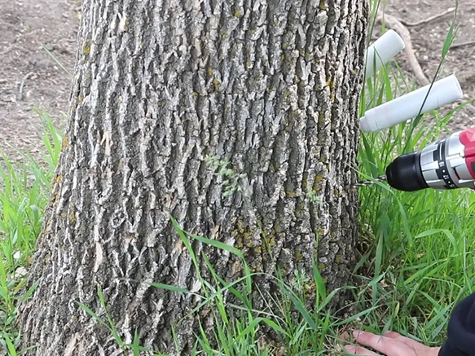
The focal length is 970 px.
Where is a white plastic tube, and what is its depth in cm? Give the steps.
Pixel: (411, 104)
Edge pixels: (360, 125), (459, 85)
Size in the image = sqrt((459 - 360)**2 + (125 - 85)**2) = 107 px
Real size ~ 13.2 cm
Depth = focal length * real size / size in the image = 970 * 13.2 / 107 = 119.7 cm
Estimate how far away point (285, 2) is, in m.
1.03
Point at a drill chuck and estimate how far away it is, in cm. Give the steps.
Pixel: (406, 173)
Edge pixels: (400, 156), (412, 191)
Size in the image = sqrt((412 - 400)**2 + (191 - 156)**2) = 37 px
Real size ~ 4.4 cm
Depth = focal length * real size / size in the image = 970 * 4.4 / 37 = 115.4 cm
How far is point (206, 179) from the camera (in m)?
1.08
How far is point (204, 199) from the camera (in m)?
1.09
